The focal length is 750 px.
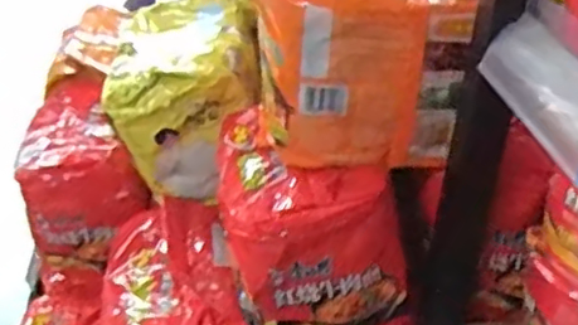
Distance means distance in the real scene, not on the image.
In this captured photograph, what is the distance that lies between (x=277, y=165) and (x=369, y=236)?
100 mm

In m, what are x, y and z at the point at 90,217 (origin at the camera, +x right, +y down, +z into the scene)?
(-0.206, 0.057, 0.798)

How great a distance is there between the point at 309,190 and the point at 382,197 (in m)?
0.057

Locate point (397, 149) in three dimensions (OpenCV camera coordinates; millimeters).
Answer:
(85, -10, 585)

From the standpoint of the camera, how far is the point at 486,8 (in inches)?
18.91

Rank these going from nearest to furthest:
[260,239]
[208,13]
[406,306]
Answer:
1. [260,239]
2. [406,306]
3. [208,13]

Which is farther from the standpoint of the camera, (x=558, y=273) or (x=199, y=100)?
(x=199, y=100)

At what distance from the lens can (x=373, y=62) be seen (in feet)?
1.778

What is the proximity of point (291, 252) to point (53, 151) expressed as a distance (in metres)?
0.363

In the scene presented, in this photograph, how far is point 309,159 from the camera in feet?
1.900

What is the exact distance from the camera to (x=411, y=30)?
1.731 ft

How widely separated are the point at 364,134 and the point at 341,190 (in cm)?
4.7

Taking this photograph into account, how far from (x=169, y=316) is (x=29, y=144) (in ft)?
0.996

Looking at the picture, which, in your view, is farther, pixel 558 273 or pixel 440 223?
pixel 440 223

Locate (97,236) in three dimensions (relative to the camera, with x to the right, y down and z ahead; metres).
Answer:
(-0.201, 0.078, 0.810)

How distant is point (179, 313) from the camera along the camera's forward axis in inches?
25.41

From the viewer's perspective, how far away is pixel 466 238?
58.4 centimetres

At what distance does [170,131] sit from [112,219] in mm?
141

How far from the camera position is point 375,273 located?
0.590 m

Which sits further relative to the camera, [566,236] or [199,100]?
[199,100]

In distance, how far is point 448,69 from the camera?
54.5 centimetres

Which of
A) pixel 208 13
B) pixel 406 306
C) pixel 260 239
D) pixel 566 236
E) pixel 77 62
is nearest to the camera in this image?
pixel 566 236

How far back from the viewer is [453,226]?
0.577m
